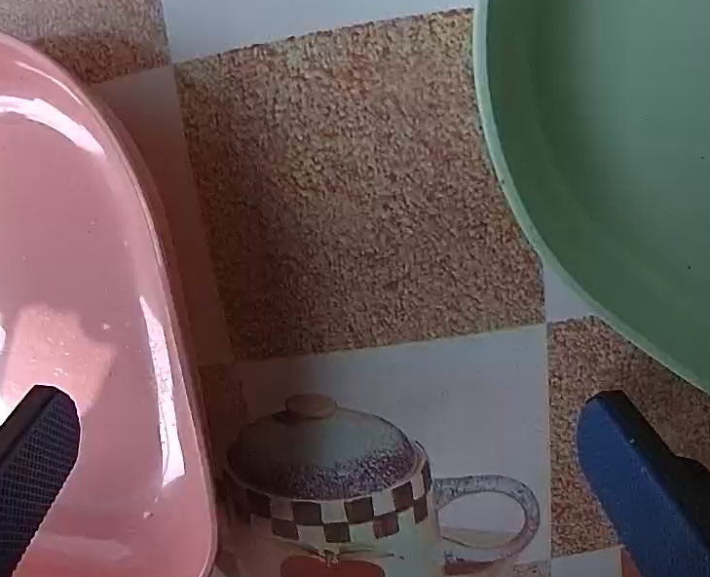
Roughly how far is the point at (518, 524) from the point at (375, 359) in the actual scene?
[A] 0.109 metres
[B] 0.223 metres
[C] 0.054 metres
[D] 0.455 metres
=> C
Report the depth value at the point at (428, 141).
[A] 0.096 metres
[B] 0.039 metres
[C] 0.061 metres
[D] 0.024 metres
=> A
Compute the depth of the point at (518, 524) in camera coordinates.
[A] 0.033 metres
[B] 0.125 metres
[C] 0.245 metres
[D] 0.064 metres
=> B
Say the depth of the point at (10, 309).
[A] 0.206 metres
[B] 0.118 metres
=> B
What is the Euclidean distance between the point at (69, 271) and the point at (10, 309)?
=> 0.021 metres
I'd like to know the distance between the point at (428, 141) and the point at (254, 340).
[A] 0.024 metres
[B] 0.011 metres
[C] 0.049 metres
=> C
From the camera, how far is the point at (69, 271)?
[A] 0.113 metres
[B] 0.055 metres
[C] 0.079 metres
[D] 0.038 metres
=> A
